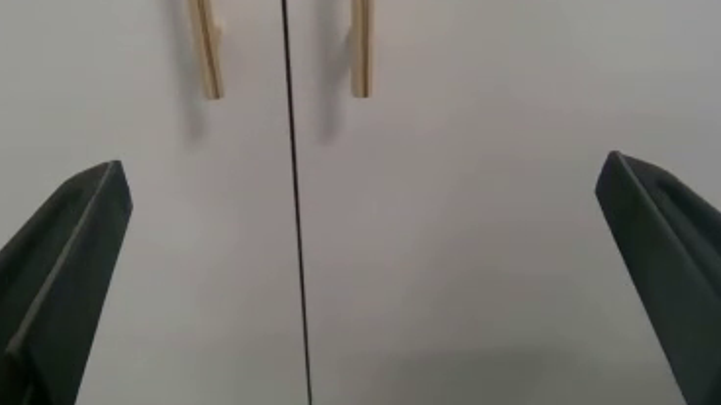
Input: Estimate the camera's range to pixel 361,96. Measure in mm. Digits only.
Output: 347
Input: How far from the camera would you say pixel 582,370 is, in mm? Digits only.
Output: 584
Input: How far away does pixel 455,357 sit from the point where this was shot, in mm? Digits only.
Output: 559
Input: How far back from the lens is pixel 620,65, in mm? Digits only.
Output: 375
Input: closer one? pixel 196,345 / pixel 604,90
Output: pixel 604,90
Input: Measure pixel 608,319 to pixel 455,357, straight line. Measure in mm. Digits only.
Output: 128
